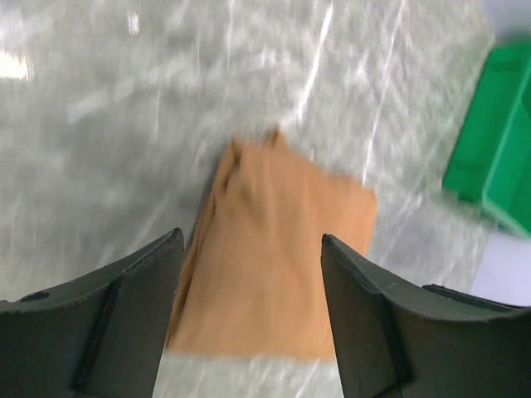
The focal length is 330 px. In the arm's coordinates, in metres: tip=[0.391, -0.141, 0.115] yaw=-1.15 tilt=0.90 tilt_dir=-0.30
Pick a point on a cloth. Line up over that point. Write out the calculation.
Cloth: pixel (250, 298)
Spot straight below the gripper: (163, 197)
Error right in the image ~ 0.048 m
Error up in the image ~ -0.081 m
Image right, in the arm's axes = (cos(yaw), sin(yaw)) = (cos(-1.15), sin(-1.15)) = (0.408, -0.913)
Image up, in the arm's axes = (-sin(yaw), cos(yaw)) = (0.913, 0.408)
Move = error right * image right + error up * image up = 0.048 * (0.408, -0.913) + (-0.081) * (0.913, 0.408) = (-0.054, -0.077) m
Target = tip + move = (0.391, -0.141) + (-0.054, -0.077) = (0.337, -0.218) m
Distance to move = sqrt((-0.054)**2 + (-0.077)**2) = 0.094 m
Lined up already (within 0.02 m)? 0.094 >= 0.02, so no
